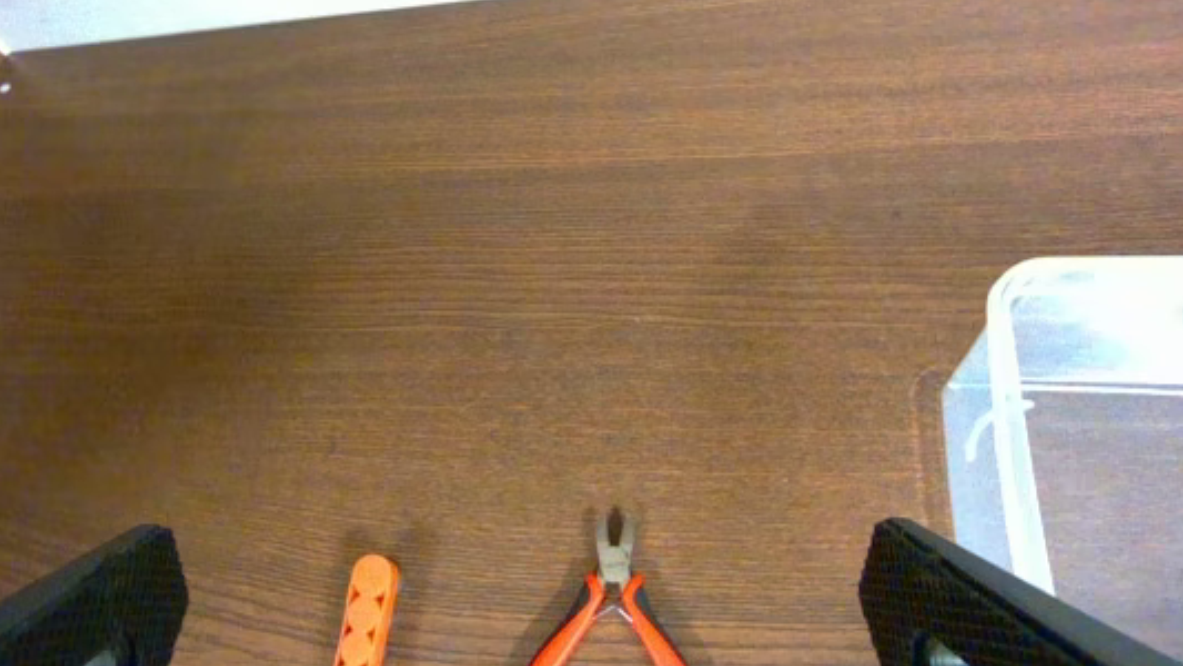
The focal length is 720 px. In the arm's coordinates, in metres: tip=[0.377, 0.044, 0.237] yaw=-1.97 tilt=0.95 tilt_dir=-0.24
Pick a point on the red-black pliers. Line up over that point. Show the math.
Red-black pliers: pixel (611, 573)
Spot straight below the gripper: (643, 641)
Gap right in the image ≈ -0.013 m
Gap up in the image ≈ 0.027 m
Image right, in the arm's axes = (cos(yaw), sin(yaw)) = (cos(-1.97), sin(-1.97)) = (-0.389, -0.921)
Image up, in the arm's axes = (-sin(yaw), cos(yaw)) = (0.921, -0.389)
Move = gap right * image right + gap up * image up = -0.013 * (-0.389, -0.921) + 0.027 * (0.921, -0.389) = (0.030, 0.001) m
Goal = tip + move = (0.377, 0.044) + (0.030, 0.001) = (0.407, 0.045) m
Length of the move = sqrt(0.030^2 + 0.001^2) = 0.030 m
Already lined up (within 0.02 m)? 0.030 >= 0.02, so no
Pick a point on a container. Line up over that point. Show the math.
Container: pixel (1090, 391)
Spot straight below the gripper: (643, 641)
Gap right in the image ≈ 0.203 m
Gap up in the image ≈ 0.101 m
Image right, in the arm's axes = (cos(yaw), sin(yaw)) = (cos(-1.97), sin(-1.97)) = (-0.389, -0.921)
Image up, in the arm's axes = (-sin(yaw), cos(yaw)) = (0.921, -0.389)
Move = gap right * image right + gap up * image up = 0.203 * (-0.389, -0.921) + 0.101 * (0.921, -0.389) = (0.014, -0.226) m
Goal = tip + move = (0.377, 0.044) + (0.014, -0.226) = (0.391, -0.182) m
Length of the move = sqrt(0.014^2 + (-0.226)^2) = 0.226 m
Already lined up (within 0.02 m)? 0.226 >= 0.02, so no
